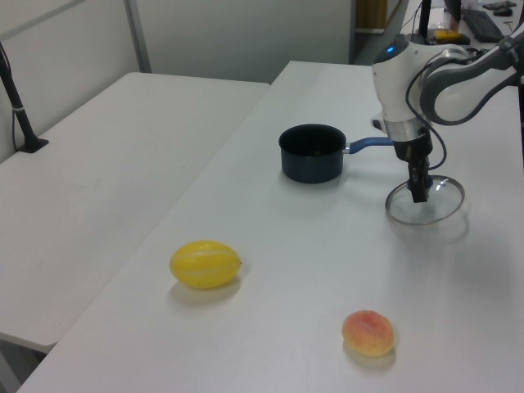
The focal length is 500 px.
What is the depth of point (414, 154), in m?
1.011
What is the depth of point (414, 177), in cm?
102.3
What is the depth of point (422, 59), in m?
0.910
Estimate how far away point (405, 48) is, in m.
0.901
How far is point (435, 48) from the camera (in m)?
0.913
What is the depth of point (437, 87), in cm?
83.6
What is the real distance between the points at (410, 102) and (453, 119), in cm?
11.3
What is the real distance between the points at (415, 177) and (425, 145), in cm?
6.7
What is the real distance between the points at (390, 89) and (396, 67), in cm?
4.3
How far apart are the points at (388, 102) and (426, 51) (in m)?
0.112
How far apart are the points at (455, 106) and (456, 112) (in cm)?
1.3
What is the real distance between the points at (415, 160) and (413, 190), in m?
0.065
